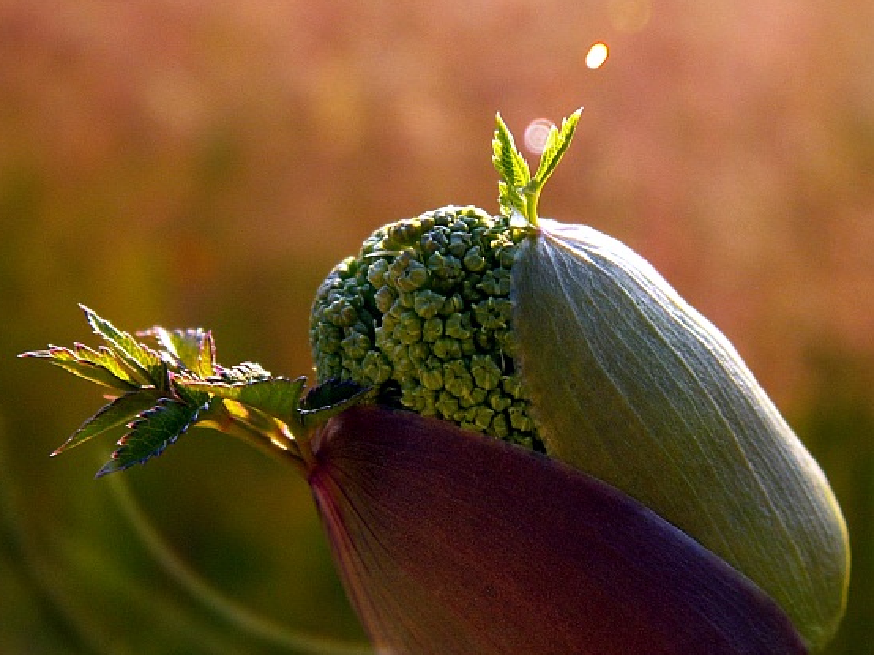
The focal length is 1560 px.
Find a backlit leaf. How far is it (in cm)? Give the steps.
Pixel: (153, 433)
Edge pixels: (97, 475), (205, 400)
Size in pixels = sqrt((205 - 97)^2 + (475 - 400)^2) = 131 px
Real size: about 1.4 cm
Depth = focal length * real size / size in pixels = 1560 * 1.4 / 131 = 16.7 cm
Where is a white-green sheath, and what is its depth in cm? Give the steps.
Pixel: (672, 417)
Edge pixels: (518, 247), (843, 610)
Size in pixels = sqrt((843 - 518)^2 + (610 - 247)^2) = 487 px
Real size: about 5.2 cm
Depth = focal length * real size / size in pixels = 1560 * 5.2 / 487 = 16.7 cm
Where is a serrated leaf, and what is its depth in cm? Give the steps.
Pixel: (254, 393)
Edge pixels: (174, 382), (298, 400)
Size in pixels = sqrt((298 - 174)^2 + (400 - 382)^2) = 125 px
Real size: about 1.3 cm
Depth = focal length * real size / size in pixels = 1560 * 1.3 / 125 = 16.2 cm
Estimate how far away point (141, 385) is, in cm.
16.6
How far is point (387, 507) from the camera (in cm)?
17.0
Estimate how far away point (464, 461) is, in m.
0.165
